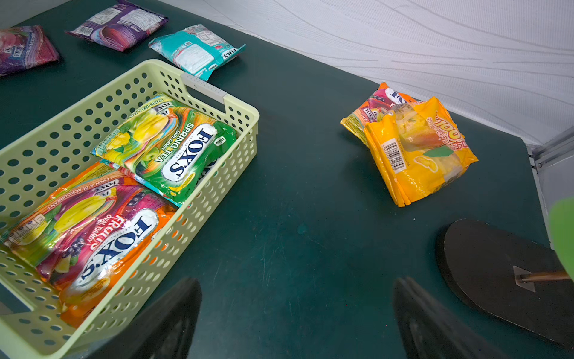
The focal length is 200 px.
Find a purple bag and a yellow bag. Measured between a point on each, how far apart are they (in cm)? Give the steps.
Purple bag: at (126, 23), depth ≈ 46.1 cm
Yellow bag: at (423, 155), depth ≈ 31.8 cm
Difference across the image ≈ 66.0 cm
Depth difference = 46.1 - 31.8 = 14.3 cm
Straight-line distance = √(difference across the image² + depth difference²) = √(66.0² + 14.3²) = 67.5 cm
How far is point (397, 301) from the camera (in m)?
0.089
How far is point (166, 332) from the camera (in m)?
0.081
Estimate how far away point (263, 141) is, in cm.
37.6
